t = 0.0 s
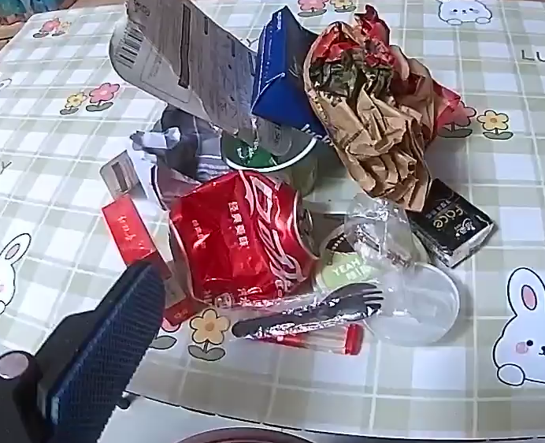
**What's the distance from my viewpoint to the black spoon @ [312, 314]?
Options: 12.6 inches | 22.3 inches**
12.6 inches

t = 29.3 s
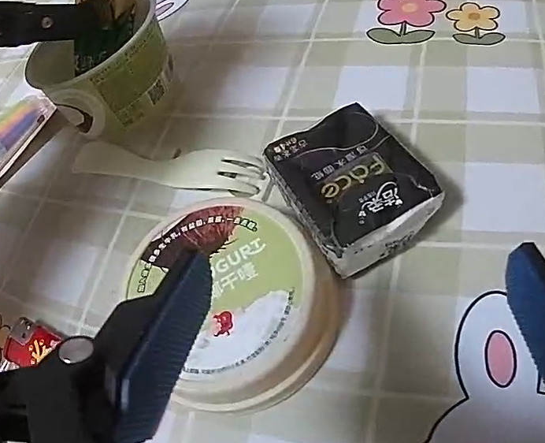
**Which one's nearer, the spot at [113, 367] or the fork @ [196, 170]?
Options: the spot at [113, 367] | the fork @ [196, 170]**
the spot at [113, 367]

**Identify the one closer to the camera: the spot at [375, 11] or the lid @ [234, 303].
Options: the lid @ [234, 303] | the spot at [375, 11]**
the lid @ [234, 303]

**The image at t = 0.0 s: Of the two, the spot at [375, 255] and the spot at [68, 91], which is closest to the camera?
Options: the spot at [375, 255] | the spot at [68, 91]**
the spot at [375, 255]

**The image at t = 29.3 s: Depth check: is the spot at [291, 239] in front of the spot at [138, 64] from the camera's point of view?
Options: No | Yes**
Yes

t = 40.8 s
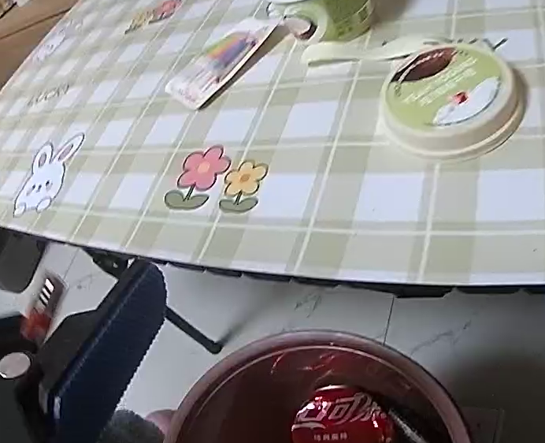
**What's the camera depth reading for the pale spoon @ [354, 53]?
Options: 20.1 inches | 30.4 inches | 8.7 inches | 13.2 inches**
13.2 inches

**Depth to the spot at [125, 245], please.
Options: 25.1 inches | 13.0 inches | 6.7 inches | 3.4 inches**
13.0 inches

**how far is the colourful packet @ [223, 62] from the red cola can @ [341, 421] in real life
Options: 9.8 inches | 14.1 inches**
14.1 inches

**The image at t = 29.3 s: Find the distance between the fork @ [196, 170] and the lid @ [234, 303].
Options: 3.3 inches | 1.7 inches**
3.3 inches

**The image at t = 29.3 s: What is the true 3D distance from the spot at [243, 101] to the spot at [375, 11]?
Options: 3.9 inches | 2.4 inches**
3.9 inches

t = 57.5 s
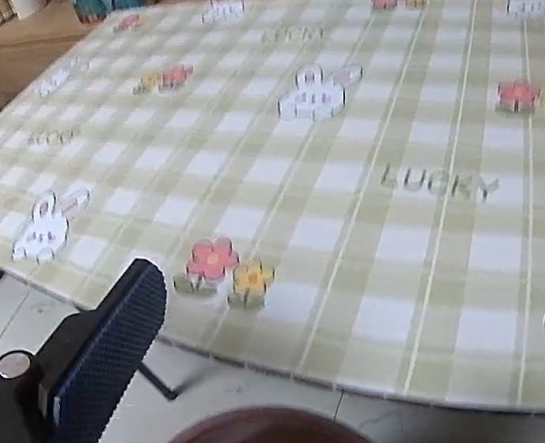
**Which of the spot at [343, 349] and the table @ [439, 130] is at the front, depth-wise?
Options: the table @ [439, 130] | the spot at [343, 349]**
the spot at [343, 349]

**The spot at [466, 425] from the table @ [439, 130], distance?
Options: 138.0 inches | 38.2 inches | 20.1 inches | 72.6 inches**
20.1 inches

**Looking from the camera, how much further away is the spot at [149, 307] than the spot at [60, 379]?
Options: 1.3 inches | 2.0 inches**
1.3 inches

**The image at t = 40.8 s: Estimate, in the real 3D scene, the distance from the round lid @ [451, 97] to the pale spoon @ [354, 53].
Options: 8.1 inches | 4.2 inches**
4.2 inches

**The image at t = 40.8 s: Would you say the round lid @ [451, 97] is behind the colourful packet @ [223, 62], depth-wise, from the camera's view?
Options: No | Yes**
No

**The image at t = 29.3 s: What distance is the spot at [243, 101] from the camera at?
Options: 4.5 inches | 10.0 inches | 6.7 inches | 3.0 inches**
10.0 inches

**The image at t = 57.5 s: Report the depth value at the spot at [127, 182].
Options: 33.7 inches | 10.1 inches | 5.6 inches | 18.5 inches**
18.5 inches

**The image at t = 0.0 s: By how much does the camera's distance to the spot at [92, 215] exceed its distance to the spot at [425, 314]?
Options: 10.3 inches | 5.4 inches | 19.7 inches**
5.4 inches

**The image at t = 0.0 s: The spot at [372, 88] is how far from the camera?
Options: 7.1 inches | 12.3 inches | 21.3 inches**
12.3 inches

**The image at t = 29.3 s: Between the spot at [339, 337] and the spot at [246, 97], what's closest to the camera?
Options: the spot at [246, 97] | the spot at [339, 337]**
the spot at [339, 337]

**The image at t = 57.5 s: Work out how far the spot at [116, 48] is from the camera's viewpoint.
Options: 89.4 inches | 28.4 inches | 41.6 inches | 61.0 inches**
28.4 inches

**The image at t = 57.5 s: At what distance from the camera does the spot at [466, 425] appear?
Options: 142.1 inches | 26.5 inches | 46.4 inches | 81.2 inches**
26.5 inches

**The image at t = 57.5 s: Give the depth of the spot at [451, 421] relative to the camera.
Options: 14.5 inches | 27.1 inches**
27.1 inches

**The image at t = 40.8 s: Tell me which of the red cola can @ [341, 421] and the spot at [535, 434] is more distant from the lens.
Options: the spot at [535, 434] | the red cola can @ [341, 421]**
the spot at [535, 434]

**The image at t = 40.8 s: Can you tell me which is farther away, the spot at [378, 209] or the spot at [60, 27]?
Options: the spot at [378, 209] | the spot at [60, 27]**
the spot at [60, 27]

